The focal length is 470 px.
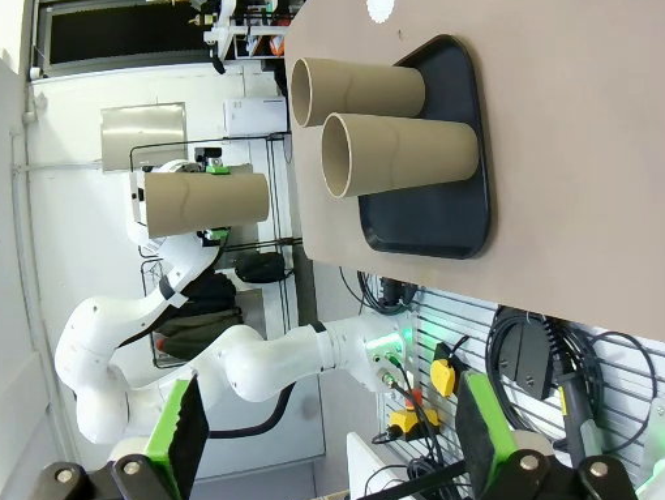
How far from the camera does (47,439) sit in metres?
3.225

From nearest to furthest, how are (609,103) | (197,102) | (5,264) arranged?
(609,103) < (5,264) < (197,102)

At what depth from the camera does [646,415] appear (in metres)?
0.446

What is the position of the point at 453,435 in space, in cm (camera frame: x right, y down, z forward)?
(23.9, 36.3, 86.4)

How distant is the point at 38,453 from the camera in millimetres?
2940

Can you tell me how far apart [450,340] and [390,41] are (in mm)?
533

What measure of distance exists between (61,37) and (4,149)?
1390 millimetres

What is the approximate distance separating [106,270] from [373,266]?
12.071 ft

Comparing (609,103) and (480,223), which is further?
(480,223)

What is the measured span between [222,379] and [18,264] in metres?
3.324

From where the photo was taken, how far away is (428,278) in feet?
2.073

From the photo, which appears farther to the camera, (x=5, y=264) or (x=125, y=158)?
(x=125, y=158)

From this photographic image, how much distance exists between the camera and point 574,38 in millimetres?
343

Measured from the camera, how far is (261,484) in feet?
14.696

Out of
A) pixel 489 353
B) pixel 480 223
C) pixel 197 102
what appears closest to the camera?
pixel 480 223

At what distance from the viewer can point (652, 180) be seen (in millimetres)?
297

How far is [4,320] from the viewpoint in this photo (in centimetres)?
286.4

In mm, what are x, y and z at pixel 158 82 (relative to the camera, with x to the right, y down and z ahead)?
(-1589, -1544, 3972)

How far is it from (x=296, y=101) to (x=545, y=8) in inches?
13.05

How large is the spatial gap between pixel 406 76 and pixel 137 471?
21.94 inches

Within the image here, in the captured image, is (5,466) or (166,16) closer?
(5,466)

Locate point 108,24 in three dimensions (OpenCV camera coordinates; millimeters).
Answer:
(-2169, -2227, 3913)

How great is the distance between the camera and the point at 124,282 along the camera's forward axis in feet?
12.799
